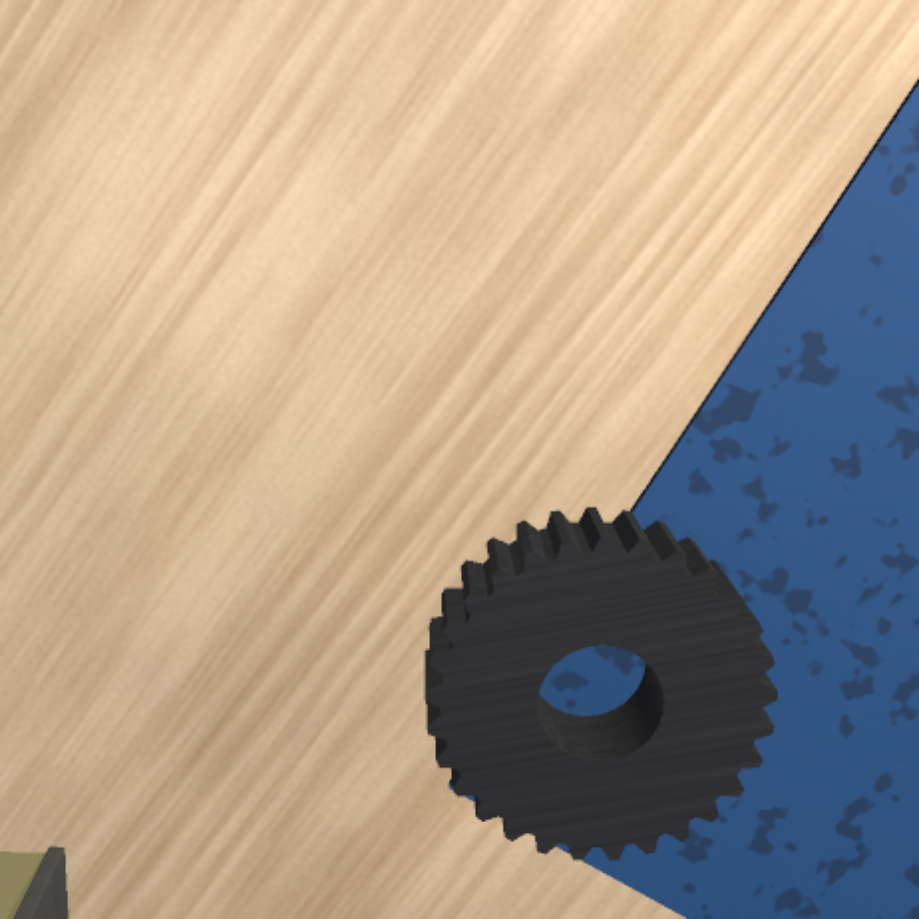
### How much further along its pointing direction must the tool tip go to reach the level of the gear near x=621, y=748?
4 centimeters

